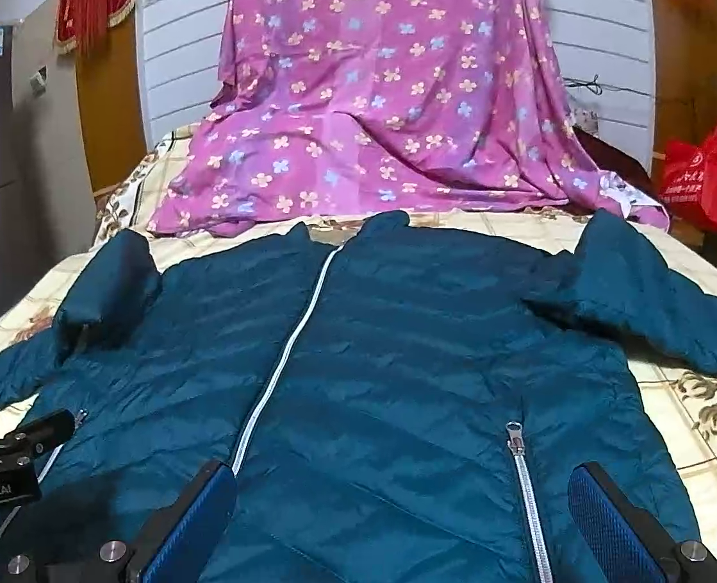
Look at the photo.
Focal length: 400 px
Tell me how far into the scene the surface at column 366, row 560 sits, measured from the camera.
15.2 cm

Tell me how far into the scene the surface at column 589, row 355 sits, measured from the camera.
27.3 cm

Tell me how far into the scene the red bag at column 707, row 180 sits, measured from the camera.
76.3 cm

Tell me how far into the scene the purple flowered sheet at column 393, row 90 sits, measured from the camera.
98.1 cm

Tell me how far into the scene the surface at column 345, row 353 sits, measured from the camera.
31.5 cm

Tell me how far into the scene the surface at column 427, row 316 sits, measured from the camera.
36.0 cm

